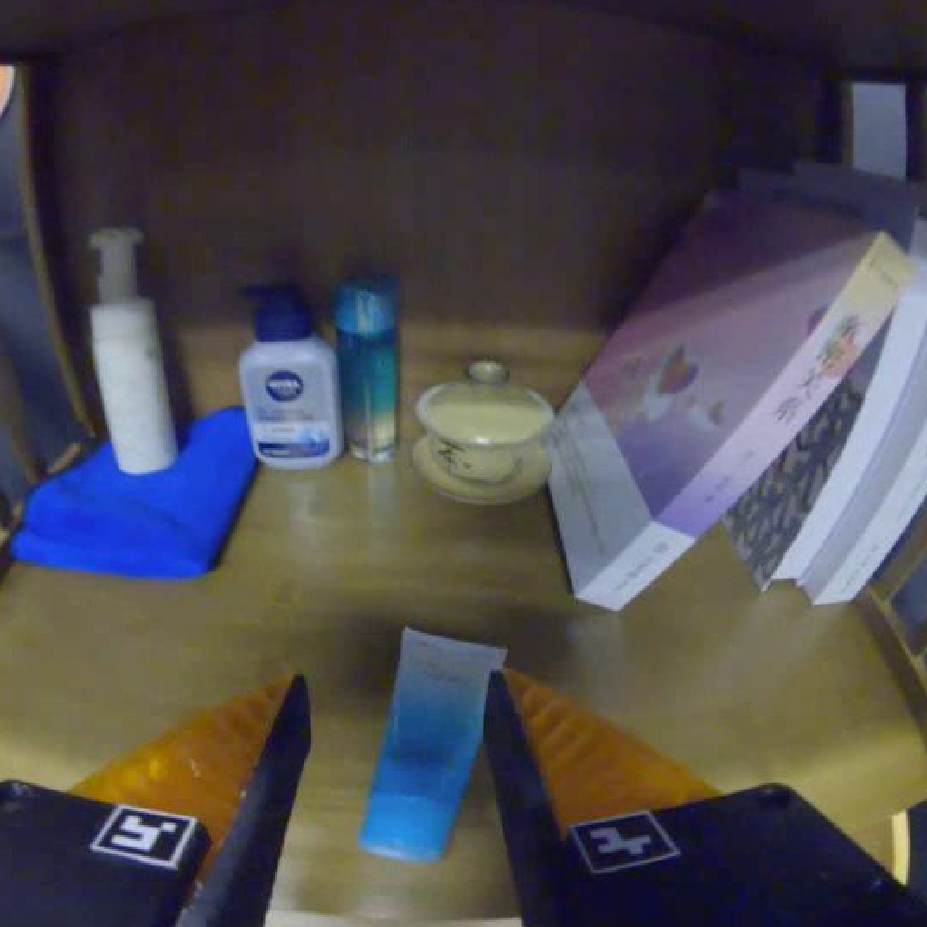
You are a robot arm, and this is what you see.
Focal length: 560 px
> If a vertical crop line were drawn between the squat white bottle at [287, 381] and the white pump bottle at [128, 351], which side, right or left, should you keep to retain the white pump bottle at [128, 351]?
left
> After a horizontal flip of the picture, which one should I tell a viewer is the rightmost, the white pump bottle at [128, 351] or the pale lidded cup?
the white pump bottle
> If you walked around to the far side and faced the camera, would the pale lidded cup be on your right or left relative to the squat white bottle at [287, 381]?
left
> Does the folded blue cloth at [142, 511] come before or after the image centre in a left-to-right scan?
before
